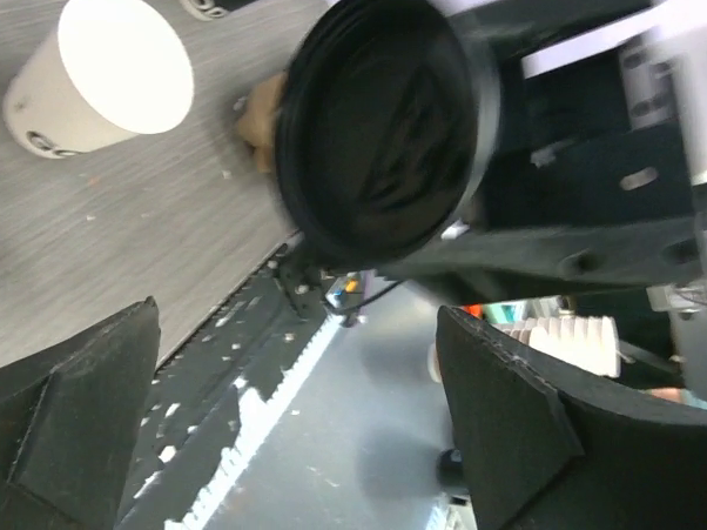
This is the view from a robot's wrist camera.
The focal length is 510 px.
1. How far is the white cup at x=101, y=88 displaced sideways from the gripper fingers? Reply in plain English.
Roughly 11.2 cm left.
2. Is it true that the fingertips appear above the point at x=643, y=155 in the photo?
No.
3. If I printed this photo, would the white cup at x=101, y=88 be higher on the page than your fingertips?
Yes.
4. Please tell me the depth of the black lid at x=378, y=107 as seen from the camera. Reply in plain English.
Looks like 16.9 cm.
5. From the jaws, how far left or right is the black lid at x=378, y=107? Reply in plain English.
Something like 2.8 cm right.
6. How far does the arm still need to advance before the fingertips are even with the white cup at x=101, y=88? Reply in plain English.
Approximately 17.3 cm.
